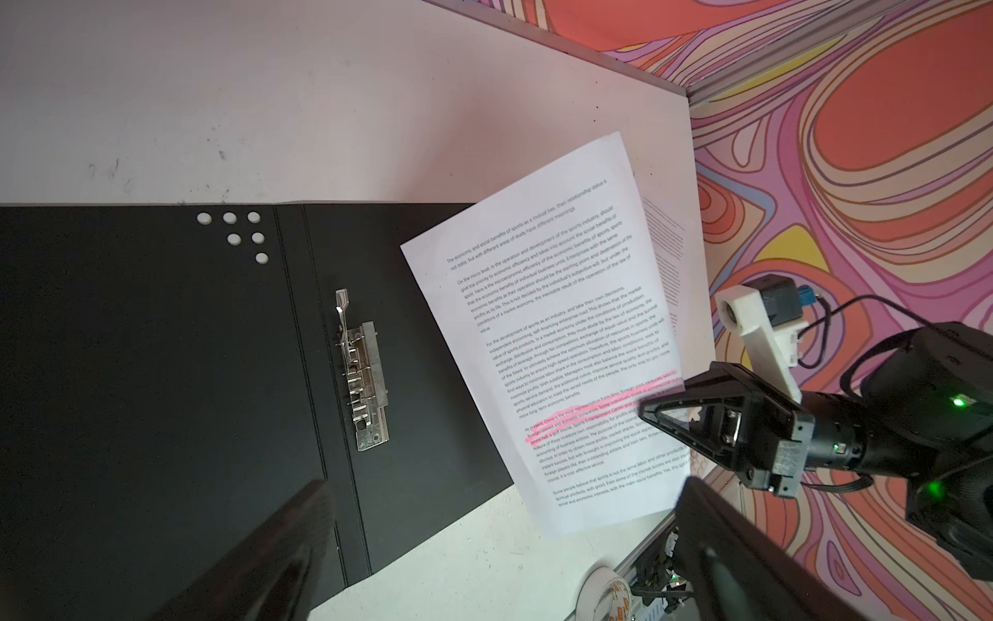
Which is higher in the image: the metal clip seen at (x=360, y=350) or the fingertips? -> The metal clip seen at (x=360, y=350) is higher in the image.
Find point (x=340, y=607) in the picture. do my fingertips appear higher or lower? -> In the picture, the fingertips appear higher than point (x=340, y=607).
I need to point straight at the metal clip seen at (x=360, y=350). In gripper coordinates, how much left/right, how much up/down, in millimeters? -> Go 117 millimeters to the left and 80 millimeters down.
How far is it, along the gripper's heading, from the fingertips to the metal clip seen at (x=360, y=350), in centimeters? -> 19.4 centimeters.
